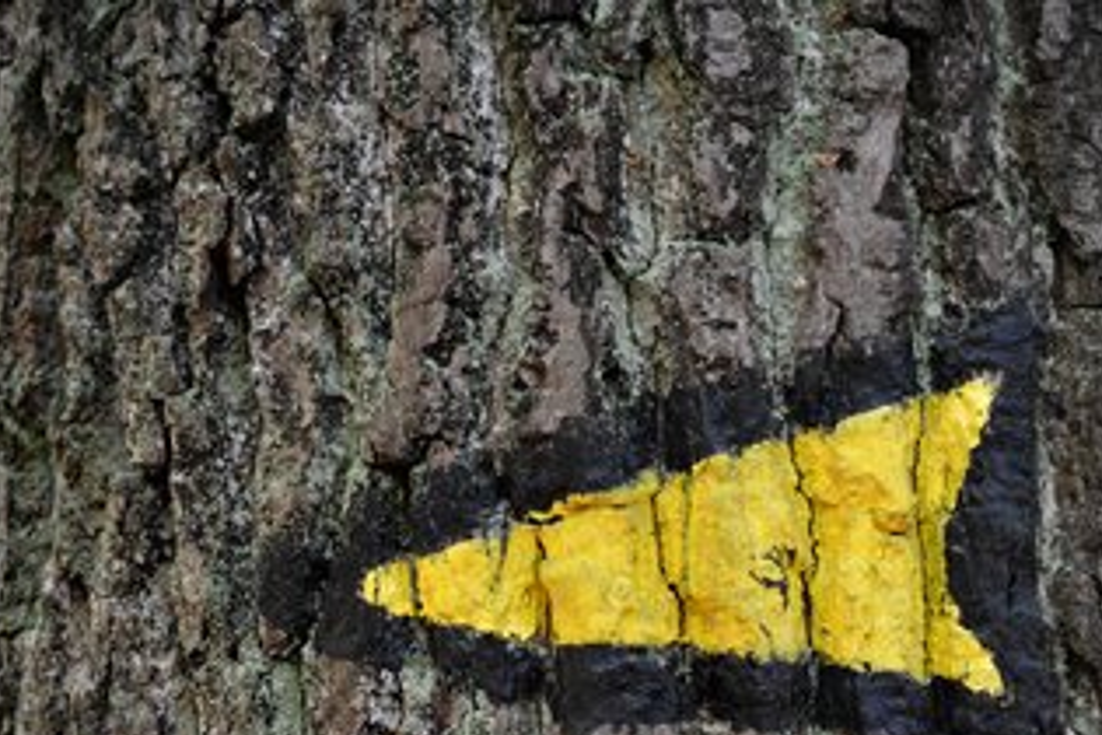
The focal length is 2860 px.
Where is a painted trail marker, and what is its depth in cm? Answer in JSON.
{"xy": [729, 558], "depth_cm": 60.1}
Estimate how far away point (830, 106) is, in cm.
60.7
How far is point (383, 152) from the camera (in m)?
0.610
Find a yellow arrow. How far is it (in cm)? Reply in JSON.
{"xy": [739, 554], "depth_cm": 60.1}
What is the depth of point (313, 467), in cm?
61.4
